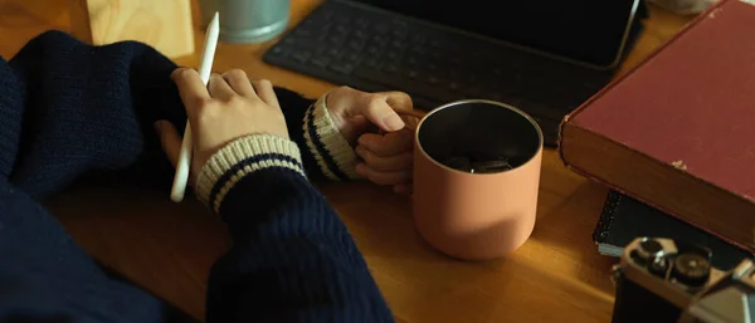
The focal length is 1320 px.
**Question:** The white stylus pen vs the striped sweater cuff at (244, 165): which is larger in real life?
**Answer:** the white stylus pen

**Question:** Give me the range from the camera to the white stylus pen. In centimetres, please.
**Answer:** 104.6 centimetres

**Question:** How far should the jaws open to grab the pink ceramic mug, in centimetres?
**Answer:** 9.5 centimetres

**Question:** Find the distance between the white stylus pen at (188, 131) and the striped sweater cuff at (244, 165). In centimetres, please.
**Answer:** 6.8 centimetres

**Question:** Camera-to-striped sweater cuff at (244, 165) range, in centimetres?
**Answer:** 100.7 centimetres

